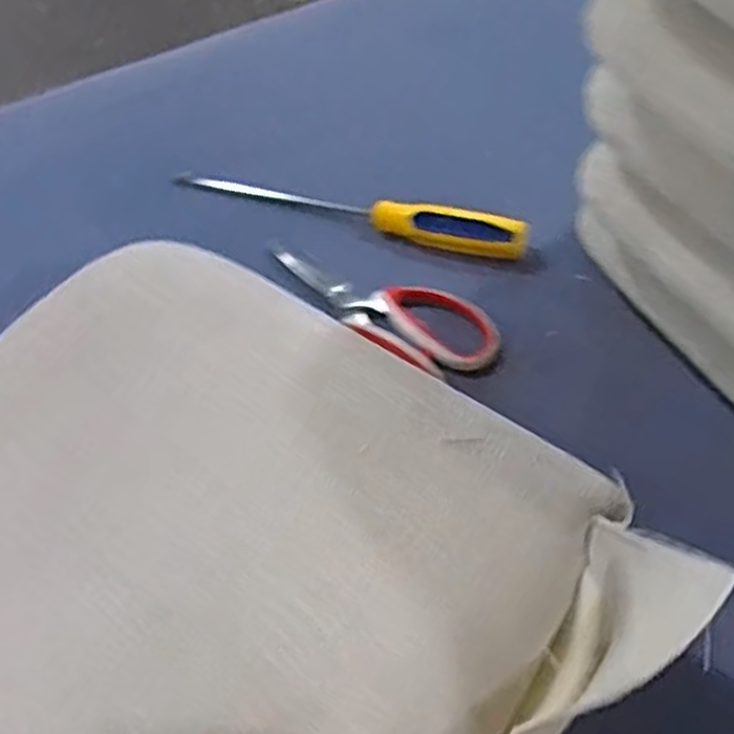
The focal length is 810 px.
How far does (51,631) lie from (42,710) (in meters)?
0.036

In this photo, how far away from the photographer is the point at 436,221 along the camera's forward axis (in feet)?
1.959

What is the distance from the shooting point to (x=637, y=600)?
38.1 centimetres

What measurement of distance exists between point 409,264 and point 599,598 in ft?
0.969

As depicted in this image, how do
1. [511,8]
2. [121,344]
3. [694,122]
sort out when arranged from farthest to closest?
[511,8] > [121,344] > [694,122]

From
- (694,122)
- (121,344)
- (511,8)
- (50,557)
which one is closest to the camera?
(694,122)

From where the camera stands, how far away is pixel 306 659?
0.373 meters

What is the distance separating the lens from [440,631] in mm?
376

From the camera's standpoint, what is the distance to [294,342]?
0.465 meters

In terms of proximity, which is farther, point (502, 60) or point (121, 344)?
point (502, 60)

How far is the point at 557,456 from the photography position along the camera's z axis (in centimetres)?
40.8

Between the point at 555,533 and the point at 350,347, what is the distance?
0.149 metres

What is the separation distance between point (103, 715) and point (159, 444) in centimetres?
13.6

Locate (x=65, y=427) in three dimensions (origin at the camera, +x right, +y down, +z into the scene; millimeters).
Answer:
(-167, 33, 455)

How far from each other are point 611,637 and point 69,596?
0.265 meters

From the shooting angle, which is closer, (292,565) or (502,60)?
(292,565)

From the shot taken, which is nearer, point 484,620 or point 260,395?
point 484,620

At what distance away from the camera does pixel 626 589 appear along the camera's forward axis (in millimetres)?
386

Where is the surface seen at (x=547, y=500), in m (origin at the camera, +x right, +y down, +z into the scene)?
(0.088, 0.065, 0.396)

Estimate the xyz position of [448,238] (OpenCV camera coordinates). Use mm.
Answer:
(59, -94, 594)

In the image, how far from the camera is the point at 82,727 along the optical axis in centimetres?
37.1

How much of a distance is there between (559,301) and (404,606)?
0.870ft

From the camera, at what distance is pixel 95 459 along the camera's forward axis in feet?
1.453
